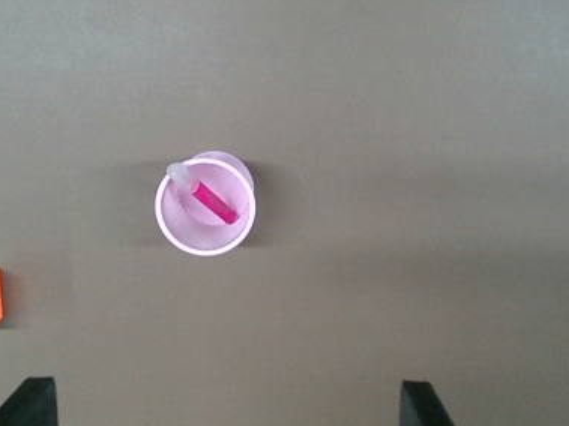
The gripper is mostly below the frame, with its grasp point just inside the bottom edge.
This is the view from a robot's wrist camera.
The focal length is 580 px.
**How far in front of the end effector tip, along its axis, is the pink marker? Tell me briefly.**
Close to 34.7cm.

**How far in front of the end effector tip, along its axis, is the pink cup? Tell me briefly.**
Close to 41.9cm.

**Using the camera on the wrist, should the hand be nudged up or down to point right at the pink marker? Tell me briefly.**
Needs to go up.

**Find the left/right offset of the pink cup relative to the tips of the gripper. Tell me briefly.**
It's 6.3cm to the left.

**How should I move, left or right, to get my gripper in line with the pink marker? Tell me briefly.**
The pink marker? left.

